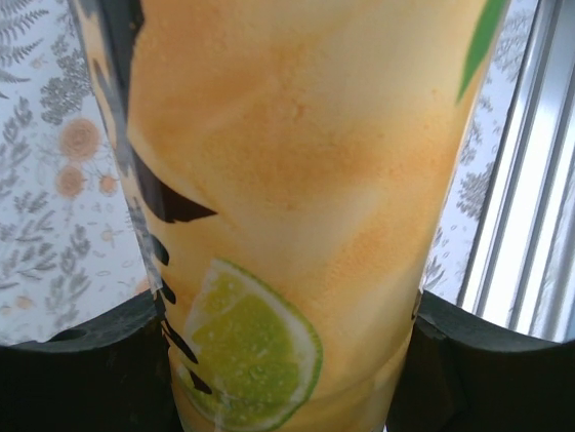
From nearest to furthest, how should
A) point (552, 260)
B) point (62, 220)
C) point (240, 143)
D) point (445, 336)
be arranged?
point (240, 143) → point (445, 336) → point (552, 260) → point (62, 220)

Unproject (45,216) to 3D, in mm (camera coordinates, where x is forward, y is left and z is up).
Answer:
(381, 231, 0)

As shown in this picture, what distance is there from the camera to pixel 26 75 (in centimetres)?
39.5

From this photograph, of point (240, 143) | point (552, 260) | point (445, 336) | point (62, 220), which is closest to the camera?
point (240, 143)

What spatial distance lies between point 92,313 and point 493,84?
0.424m

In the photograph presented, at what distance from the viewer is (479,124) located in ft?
1.181

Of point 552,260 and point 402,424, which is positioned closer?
point 402,424

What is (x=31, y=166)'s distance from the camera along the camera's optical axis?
0.387 m

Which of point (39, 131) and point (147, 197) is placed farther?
point (39, 131)

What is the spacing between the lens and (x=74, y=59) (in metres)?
0.393

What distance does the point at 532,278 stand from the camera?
0.346 meters

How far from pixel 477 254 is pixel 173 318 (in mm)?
333

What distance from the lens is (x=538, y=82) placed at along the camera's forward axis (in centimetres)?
35.9

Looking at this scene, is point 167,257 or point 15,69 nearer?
point 167,257

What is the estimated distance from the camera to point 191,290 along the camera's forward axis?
0.068 metres

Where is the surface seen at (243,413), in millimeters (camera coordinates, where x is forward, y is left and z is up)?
(79, 9, -39)

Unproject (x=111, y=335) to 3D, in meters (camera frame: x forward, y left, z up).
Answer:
(0.074, 0.032, -0.022)

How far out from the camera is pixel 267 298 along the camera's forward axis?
0.065 m

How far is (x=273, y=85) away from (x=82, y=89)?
40.9 cm

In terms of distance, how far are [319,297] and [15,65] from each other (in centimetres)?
46.3

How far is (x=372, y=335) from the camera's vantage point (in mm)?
74

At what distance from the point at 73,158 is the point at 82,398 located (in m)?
0.381

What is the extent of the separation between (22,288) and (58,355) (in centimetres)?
39.5
